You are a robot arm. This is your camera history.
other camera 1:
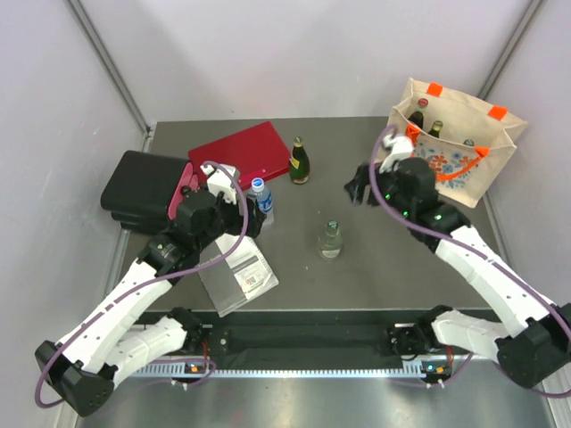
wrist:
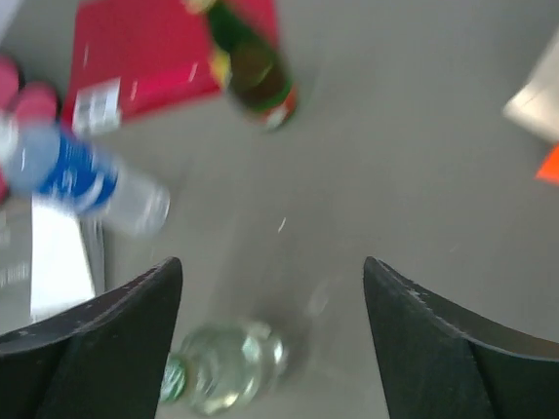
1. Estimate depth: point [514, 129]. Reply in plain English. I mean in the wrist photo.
The camera is 36.3 cm from point [514, 129].
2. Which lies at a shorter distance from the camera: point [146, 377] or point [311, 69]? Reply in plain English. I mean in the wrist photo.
Point [146, 377] is nearer the lens.
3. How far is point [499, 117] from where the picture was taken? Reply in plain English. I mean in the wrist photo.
Around 37.0 cm.
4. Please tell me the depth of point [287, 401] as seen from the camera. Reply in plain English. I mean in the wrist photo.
Around 35.0 cm.
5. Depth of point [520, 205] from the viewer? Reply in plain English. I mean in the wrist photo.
About 34.2 cm.
